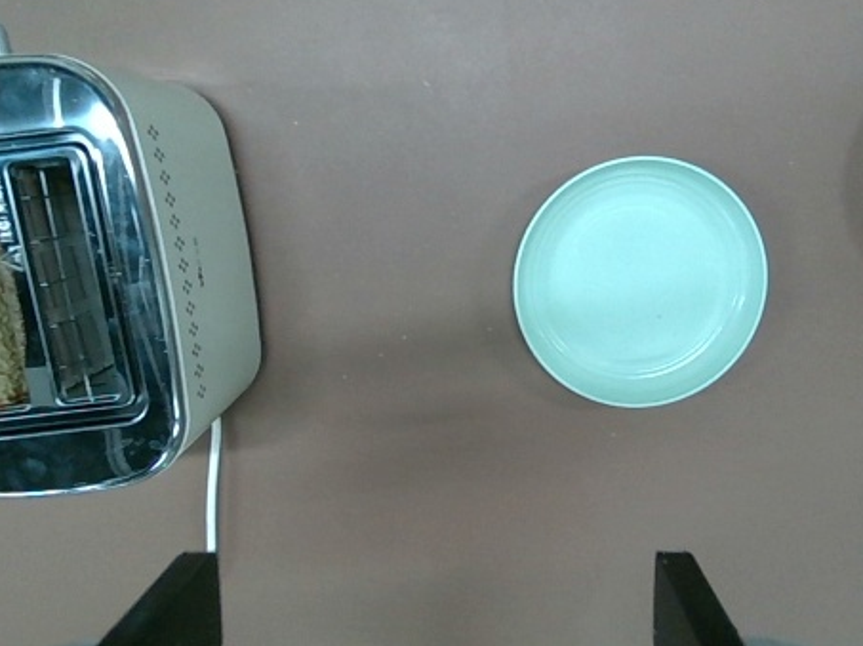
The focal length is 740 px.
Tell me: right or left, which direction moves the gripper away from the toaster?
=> right
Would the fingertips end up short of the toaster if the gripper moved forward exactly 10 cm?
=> yes
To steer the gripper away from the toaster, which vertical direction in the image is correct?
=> down
